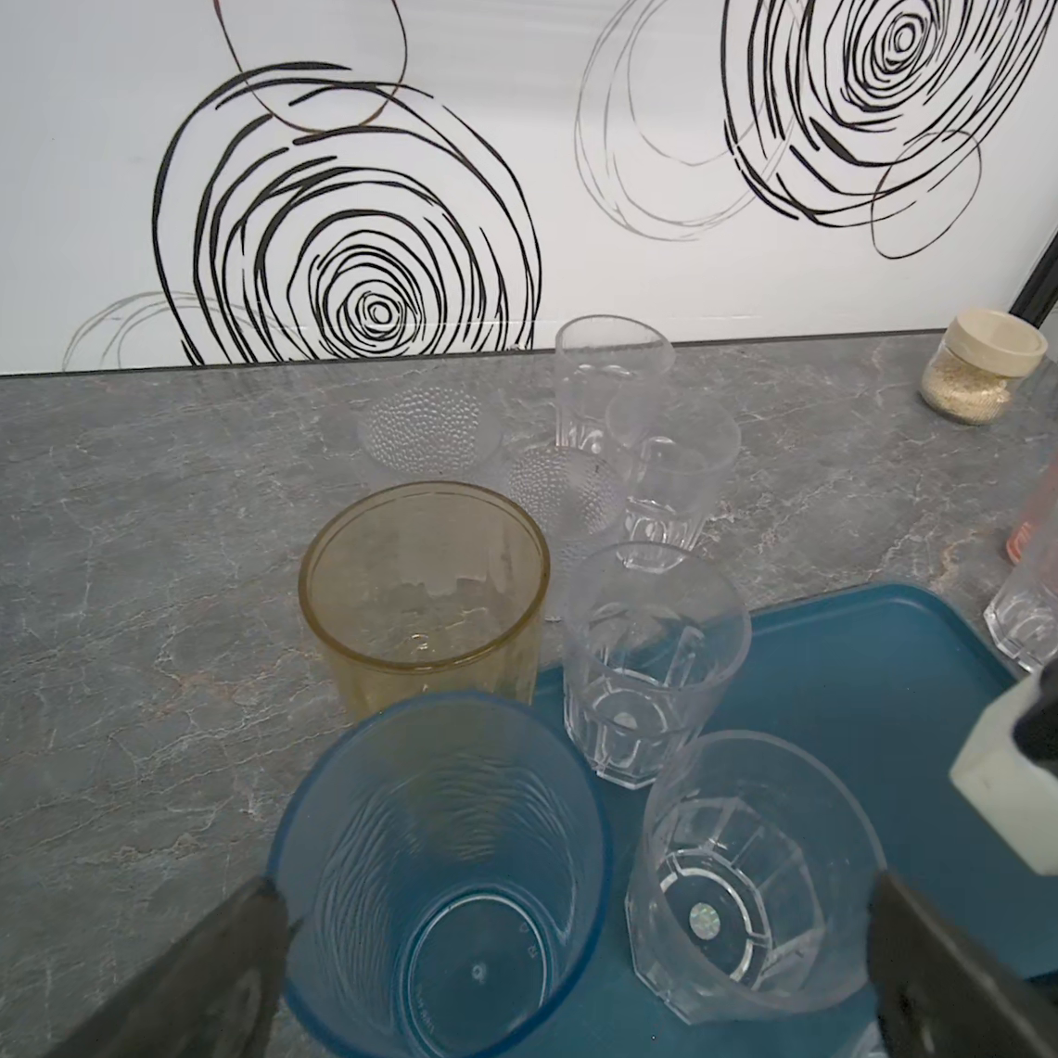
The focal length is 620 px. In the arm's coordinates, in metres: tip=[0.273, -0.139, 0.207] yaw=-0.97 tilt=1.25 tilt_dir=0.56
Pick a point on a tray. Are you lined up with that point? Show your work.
Tray: pixel (872, 676)
Spot straight below the gripper: (539, 999)
Gap right in the image ≈ 0.207 m
Gap up in the image ≈ 0.184 m
Image right, in the arm's axes = (cos(yaw), sin(yaw)) = (cos(-0.97), sin(-0.97)) = (0.565, -0.825)
Image up, in the arm's axes = (-sin(yaw), cos(yaw)) = (0.825, 0.565)
Move = gap right × image right + gap up × image up = 0.207 × (0.565, -0.825) + 0.184 × (0.825, 0.565) = (0.269, -0.067) m
New position = tip + move = (0.273, -0.139) + (0.269, -0.067) = (0.542, -0.206) m
Distance to move = √(0.269² + (-0.067)²) = 0.277 m
Lined up (within 0.02 m)? 0.277 ≥ 0.02, so no
